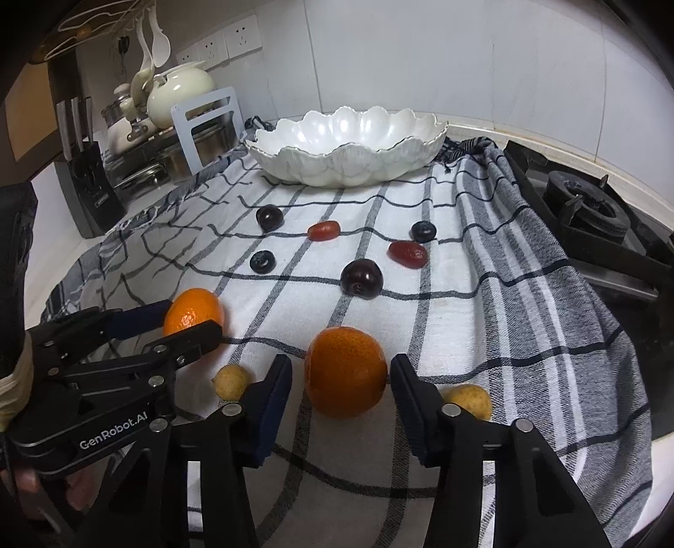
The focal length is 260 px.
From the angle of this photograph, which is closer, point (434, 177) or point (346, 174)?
point (346, 174)

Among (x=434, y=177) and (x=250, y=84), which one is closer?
(x=434, y=177)

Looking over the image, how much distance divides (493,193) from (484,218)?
2.03 inches

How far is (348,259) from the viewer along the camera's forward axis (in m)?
0.209

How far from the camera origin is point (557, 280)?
0.138 meters

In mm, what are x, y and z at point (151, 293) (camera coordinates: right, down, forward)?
(-192, 4, 213)

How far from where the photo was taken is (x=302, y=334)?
0.166 metres

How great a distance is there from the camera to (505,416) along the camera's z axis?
10.2cm

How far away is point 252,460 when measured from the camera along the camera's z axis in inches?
2.40

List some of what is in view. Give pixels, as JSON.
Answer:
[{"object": "knife block", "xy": [90, 186]}, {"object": "gas stove", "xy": [590, 210]}]

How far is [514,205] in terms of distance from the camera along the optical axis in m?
0.184

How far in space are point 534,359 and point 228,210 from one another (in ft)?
1.140

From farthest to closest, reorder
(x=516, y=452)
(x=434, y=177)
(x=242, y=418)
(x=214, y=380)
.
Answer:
1. (x=434, y=177)
2. (x=214, y=380)
3. (x=242, y=418)
4. (x=516, y=452)

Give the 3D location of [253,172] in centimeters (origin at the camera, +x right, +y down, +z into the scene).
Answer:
(-14.9, -20.0, 39.4)

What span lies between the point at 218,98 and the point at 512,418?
24.49 inches

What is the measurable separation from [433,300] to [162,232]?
13.88 inches

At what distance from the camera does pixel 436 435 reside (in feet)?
0.217

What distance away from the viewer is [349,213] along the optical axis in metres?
0.259
